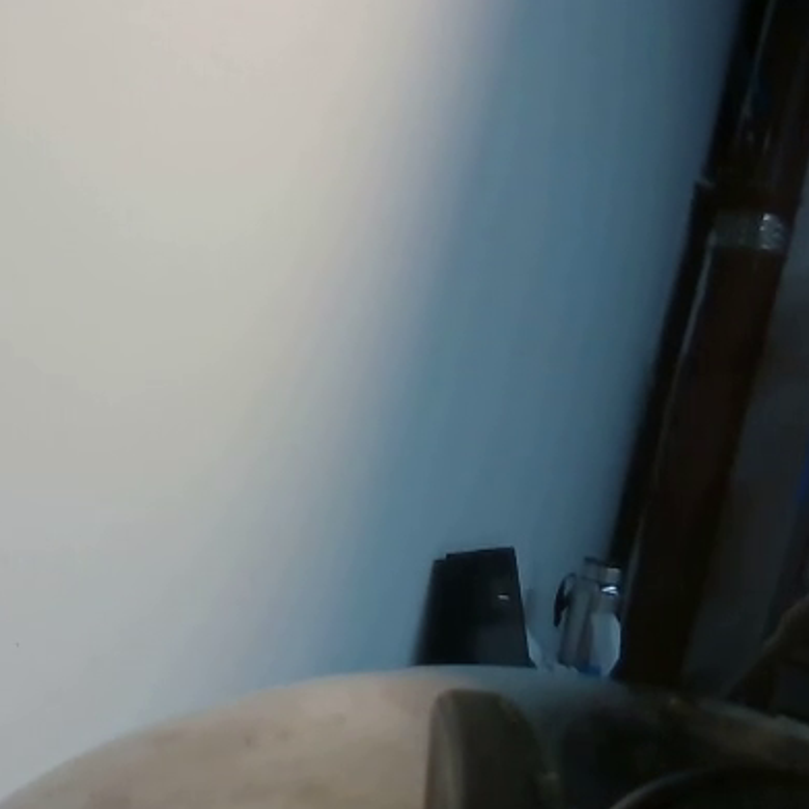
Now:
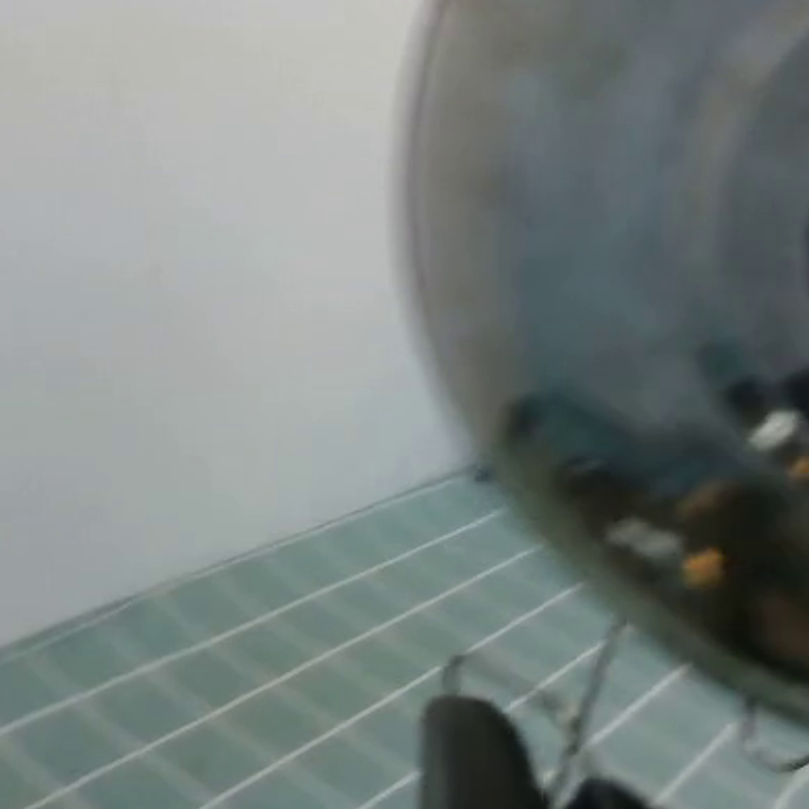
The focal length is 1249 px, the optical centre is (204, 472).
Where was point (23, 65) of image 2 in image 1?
out of view
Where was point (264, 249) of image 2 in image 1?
out of view
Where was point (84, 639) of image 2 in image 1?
out of view
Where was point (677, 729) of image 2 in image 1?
out of view
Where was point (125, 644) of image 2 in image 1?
out of view
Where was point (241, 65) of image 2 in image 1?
out of view
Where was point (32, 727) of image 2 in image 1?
out of view
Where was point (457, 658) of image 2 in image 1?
out of view
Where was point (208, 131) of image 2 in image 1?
out of view
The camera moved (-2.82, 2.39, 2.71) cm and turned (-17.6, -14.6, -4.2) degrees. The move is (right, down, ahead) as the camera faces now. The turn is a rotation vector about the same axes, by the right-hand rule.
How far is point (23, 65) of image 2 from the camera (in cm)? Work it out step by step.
Match in image 1: out of view, so can't triangulate
Depth by eye ≈ 44.5 cm
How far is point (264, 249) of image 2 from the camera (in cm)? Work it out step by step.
Match in image 1: out of view, so can't triangulate
Depth by eye ≈ 59.2 cm
